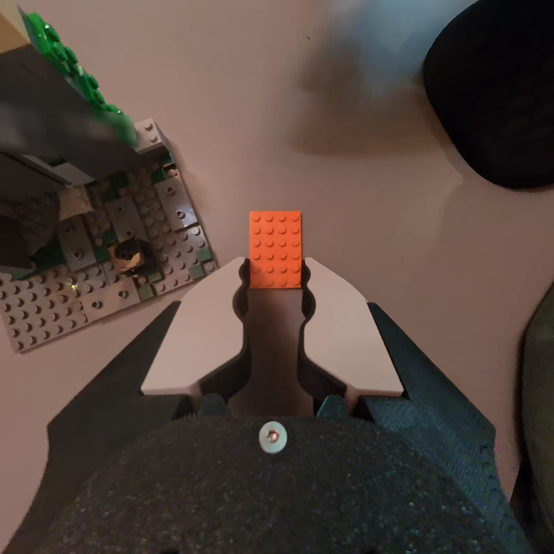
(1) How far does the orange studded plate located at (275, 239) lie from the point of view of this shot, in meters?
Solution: 0.145 meters
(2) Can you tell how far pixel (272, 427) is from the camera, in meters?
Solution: 0.051 meters
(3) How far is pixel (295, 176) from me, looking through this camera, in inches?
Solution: 6.0 inches
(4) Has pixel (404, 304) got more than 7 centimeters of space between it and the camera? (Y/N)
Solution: Y
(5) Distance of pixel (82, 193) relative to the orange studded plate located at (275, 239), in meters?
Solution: 0.121 meters
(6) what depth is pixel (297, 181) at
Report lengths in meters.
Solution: 0.152 meters
